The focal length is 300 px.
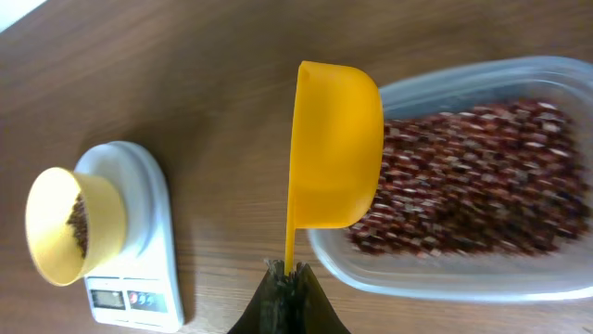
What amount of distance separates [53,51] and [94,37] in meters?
0.106

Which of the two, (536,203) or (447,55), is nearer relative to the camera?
(536,203)

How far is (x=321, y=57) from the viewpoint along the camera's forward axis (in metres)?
0.270

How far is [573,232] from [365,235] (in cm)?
10.9

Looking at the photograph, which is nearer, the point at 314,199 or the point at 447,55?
the point at 314,199

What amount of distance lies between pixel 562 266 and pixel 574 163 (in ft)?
0.177

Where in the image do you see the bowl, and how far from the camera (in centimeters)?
[63, 227], 35.0 centimeters

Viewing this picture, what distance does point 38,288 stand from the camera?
1.566 ft

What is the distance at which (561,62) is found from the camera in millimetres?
136

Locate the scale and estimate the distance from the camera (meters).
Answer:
(139, 278), 0.338 meters

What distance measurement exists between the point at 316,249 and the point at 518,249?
0.379ft

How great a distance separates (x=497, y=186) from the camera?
0.595ft

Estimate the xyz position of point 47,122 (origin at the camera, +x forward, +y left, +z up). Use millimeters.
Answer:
(475, 393, 71)

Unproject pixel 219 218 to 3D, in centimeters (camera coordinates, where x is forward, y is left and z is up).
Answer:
(31.8, 7.9, -5.5)

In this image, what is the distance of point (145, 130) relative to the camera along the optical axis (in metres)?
0.372

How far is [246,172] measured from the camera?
303 millimetres

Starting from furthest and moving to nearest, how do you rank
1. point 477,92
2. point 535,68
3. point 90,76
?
point 90,76, point 477,92, point 535,68

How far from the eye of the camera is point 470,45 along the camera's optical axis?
21.8 cm

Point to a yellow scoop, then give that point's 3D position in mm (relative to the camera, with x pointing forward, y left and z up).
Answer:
[334,144], at (100, -13, 7)

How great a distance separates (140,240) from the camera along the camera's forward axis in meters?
0.323
